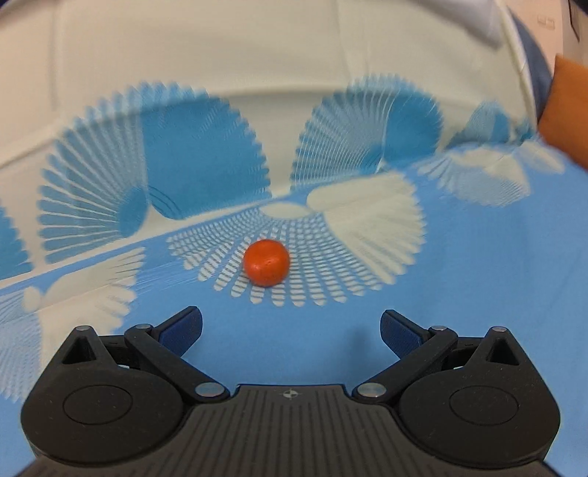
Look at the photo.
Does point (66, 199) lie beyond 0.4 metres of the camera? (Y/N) N
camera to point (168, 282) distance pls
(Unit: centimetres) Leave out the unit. 19.9
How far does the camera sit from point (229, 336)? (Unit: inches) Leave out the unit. 6.4
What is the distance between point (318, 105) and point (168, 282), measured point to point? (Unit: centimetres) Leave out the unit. 24.0
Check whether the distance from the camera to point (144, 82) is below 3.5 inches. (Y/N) N
